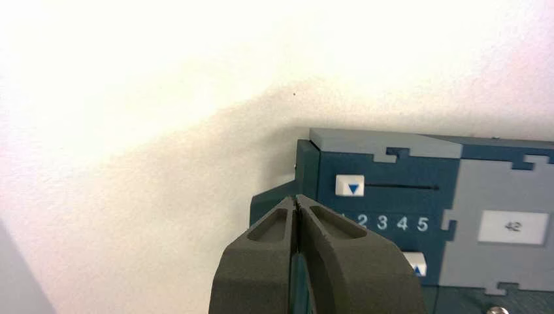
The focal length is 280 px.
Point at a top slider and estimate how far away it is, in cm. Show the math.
Position in the image: (349, 186)
Endpoints: (335, 185), (364, 185)
Size in pixels = 364 - 335 = 29 px
Actual size ~ 2.0 cm
Distance from the camera = focal length * actual size / size in pixels = 280 * 2.0 / 29 = 19.3 cm
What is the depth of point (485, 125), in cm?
28.2
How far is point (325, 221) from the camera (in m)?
0.10
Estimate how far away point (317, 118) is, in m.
0.28
